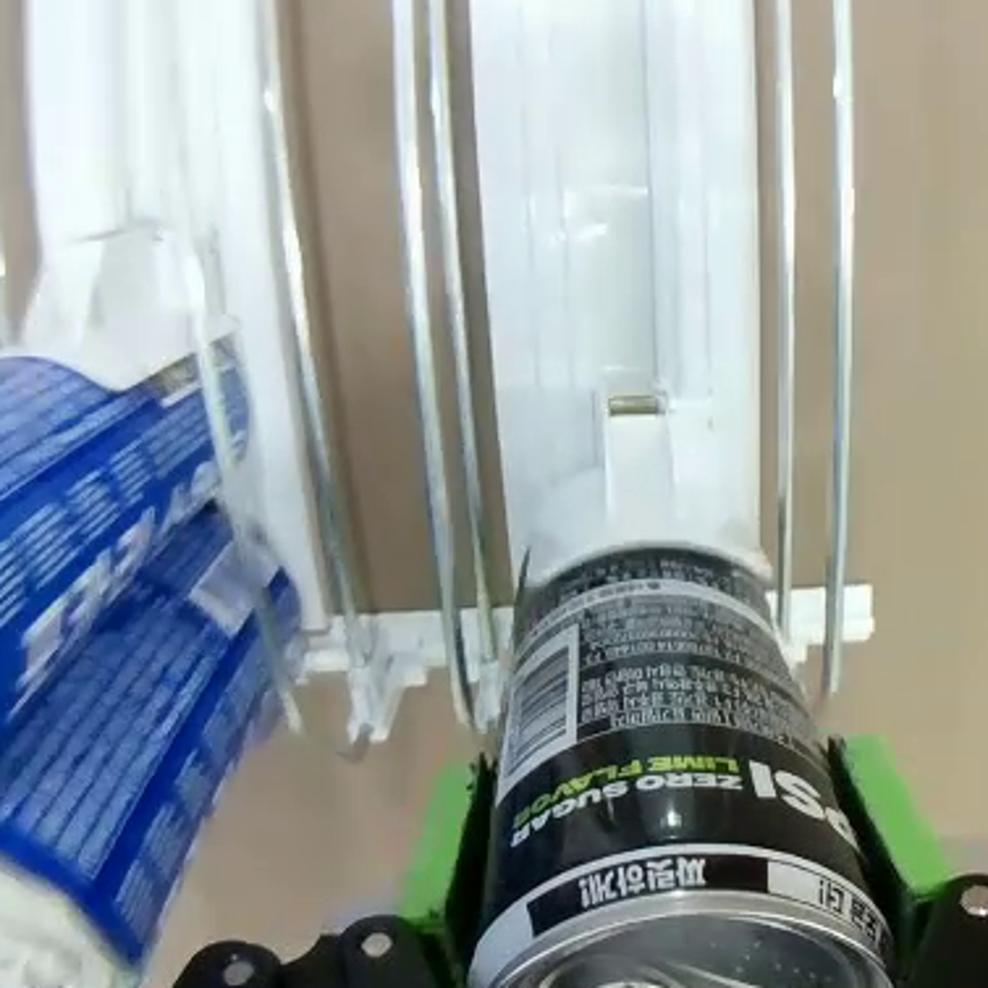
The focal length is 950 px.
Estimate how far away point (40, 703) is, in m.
0.140
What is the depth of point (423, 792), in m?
0.277
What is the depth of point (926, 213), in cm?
22.5
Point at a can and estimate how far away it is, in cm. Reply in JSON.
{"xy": [685, 947], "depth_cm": 9.4}
